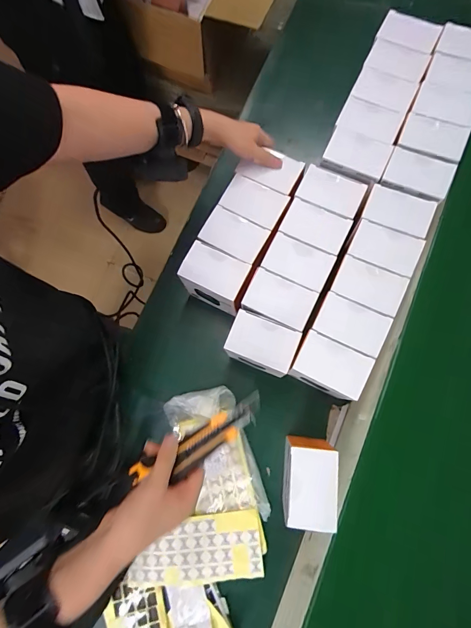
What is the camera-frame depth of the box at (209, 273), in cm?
56.5
